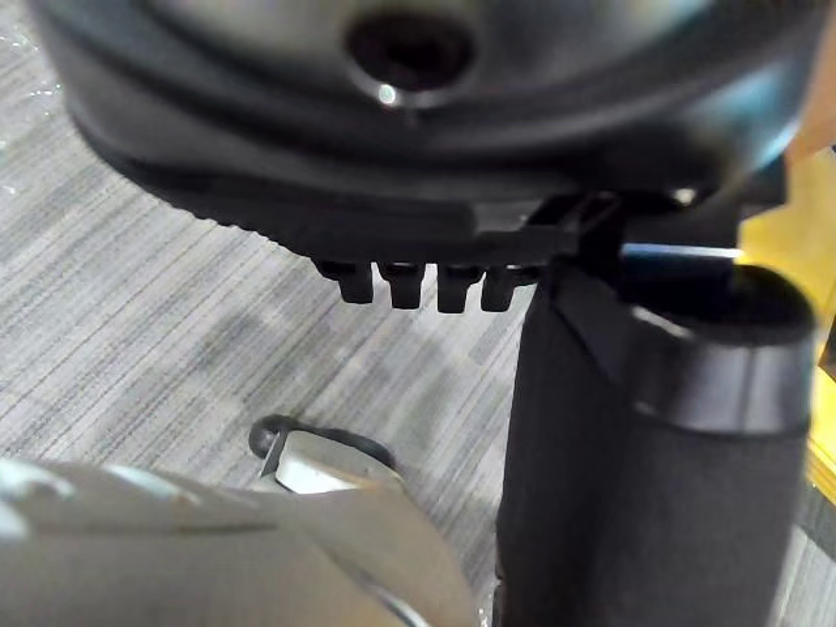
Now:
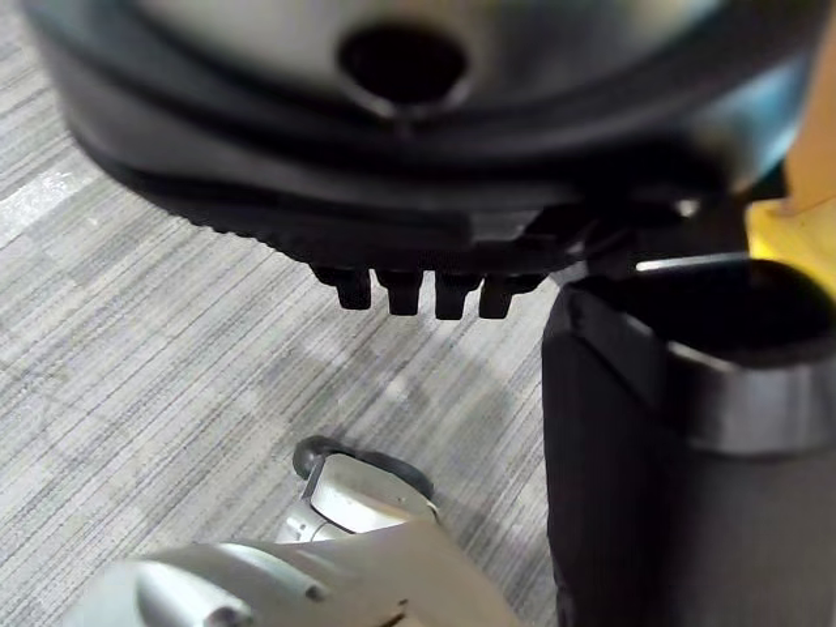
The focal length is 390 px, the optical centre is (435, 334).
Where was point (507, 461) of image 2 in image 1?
[467, 432]
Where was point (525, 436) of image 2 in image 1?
[485, 408]
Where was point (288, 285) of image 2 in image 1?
[235, 259]
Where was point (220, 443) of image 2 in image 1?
[168, 427]
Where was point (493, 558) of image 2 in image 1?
[454, 524]
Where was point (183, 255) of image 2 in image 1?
[116, 226]
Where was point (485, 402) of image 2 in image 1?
[445, 376]
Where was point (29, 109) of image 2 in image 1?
out of view
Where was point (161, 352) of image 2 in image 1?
[97, 332]
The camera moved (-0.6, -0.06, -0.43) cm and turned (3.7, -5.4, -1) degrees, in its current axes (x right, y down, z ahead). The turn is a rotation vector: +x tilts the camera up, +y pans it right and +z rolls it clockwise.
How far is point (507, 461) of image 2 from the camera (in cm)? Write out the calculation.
In image 1: (467, 432)
Lens distortion: small
Without the rotation = (467, 432) rotated by (-3.7, 5.4, 1) degrees = (503, 462)
Parallax in x = 503 - 507 = -4 px, too small to triangulate
Estimated depth ≈ 61.4 cm
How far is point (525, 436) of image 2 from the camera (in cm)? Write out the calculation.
In image 1: (485, 408)
Lens distortion: small
Without the rotation = (485, 408) rotated by (-3.7, 5.4, 1) degrees = (522, 437)
Parallax in x = 522 - 525 = -3 px, too small to triangulate
Estimated depth ≈ 62.5 cm
